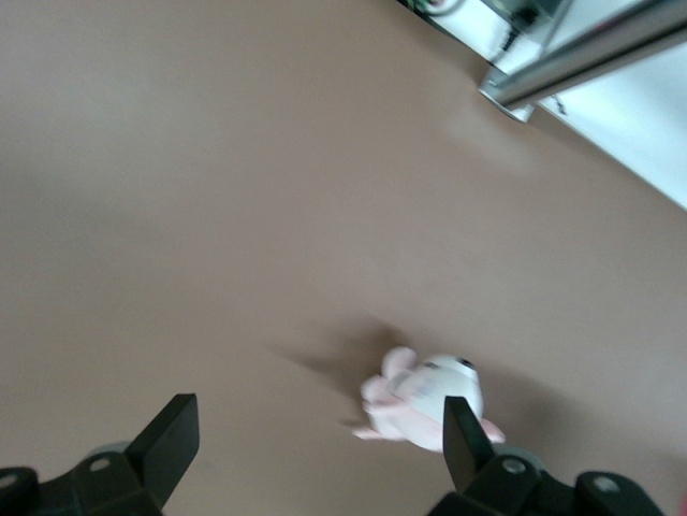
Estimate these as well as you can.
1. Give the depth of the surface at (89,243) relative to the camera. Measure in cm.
Looks like 51.2cm.
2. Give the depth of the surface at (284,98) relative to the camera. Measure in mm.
Its depth is about 533mm.
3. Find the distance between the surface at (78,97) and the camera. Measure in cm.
It's 49.1cm away.
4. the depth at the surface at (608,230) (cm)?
Estimated at 63.8cm.
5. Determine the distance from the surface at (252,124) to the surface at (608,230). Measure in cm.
I'd say 55.0cm.
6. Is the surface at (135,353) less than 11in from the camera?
No
